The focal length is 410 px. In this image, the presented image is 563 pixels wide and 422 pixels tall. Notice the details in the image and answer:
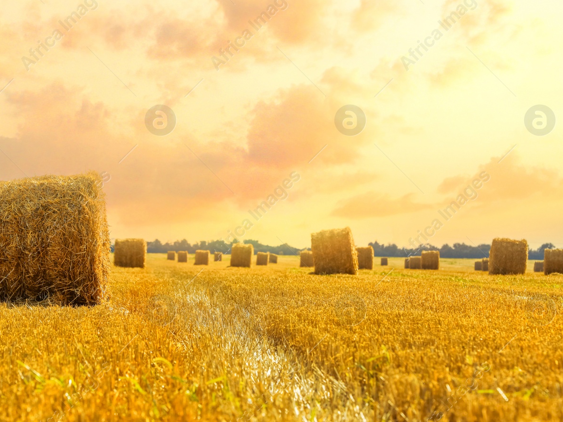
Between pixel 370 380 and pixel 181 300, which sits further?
pixel 181 300

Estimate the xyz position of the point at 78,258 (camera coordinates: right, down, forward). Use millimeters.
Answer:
(-4830, 1131, 9445)

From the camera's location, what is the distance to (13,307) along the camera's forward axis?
26.3ft

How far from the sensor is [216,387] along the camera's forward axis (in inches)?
135

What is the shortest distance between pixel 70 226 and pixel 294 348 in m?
6.92

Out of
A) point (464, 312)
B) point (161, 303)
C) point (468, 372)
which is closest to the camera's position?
point (468, 372)

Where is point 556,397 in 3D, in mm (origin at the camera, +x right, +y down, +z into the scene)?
(2021, 1381, 3146)

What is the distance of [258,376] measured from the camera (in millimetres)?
3732

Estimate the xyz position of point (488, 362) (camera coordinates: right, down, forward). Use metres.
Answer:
(1.88, 1.38, 3.86)

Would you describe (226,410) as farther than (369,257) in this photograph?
No

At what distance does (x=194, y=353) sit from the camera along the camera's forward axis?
4.50 metres

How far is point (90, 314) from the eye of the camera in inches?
287

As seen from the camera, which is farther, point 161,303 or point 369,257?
point 369,257

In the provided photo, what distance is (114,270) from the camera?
77.2 ft

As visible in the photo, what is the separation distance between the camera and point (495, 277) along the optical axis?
68.4ft

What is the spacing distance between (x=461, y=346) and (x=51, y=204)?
8.89 m

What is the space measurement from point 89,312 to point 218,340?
366 cm

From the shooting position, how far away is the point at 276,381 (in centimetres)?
380

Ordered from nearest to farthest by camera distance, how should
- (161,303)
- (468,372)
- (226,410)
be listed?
(226,410), (468,372), (161,303)

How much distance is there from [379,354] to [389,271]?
24.4 m

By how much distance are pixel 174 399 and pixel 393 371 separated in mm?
1843

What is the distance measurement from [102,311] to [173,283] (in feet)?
22.6

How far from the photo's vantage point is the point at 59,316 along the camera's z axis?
6.76m
